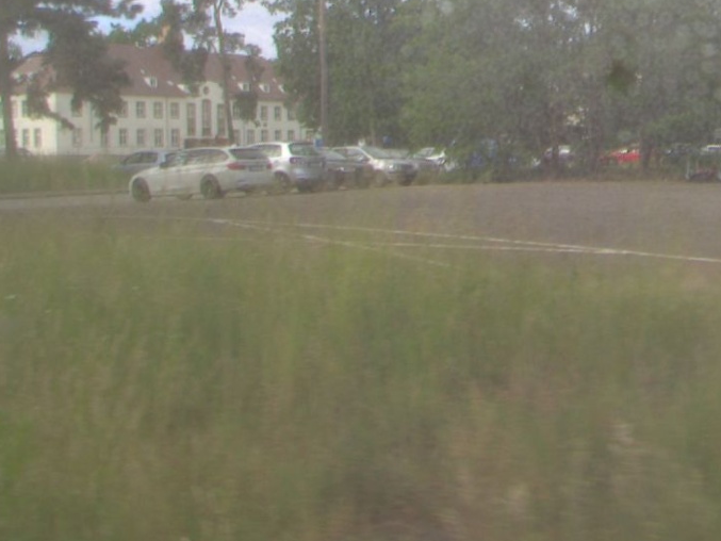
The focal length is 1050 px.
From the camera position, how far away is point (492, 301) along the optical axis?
5.60 metres

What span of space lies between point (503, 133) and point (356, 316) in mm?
26567

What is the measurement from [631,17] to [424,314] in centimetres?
2817

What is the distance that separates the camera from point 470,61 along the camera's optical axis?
1211 inches

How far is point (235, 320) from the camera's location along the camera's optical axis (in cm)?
575

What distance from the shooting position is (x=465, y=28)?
34.8 meters

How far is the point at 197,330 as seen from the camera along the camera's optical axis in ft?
19.6

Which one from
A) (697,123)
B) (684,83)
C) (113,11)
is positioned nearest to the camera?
(113,11)

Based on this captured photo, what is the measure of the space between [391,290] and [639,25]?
30.9 meters

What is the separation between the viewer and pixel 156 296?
620cm

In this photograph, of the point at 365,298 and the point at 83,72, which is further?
the point at 83,72

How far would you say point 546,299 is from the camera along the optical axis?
525 centimetres

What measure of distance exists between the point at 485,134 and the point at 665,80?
22.3ft

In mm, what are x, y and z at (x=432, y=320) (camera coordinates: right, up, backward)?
(381, -244, -5406)

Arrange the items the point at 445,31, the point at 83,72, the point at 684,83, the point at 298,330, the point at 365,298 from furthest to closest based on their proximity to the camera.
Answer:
1. the point at 83,72
2. the point at 445,31
3. the point at 684,83
4. the point at 365,298
5. the point at 298,330

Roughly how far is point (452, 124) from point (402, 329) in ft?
95.6

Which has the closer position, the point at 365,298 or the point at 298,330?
the point at 298,330

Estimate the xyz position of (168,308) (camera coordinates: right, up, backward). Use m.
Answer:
(-1.02, -0.19, -6.08)

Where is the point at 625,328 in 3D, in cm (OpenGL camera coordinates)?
(134, -29, -521)

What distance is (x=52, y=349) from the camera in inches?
239

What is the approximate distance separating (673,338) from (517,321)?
0.83m

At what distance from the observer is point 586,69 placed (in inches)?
1151
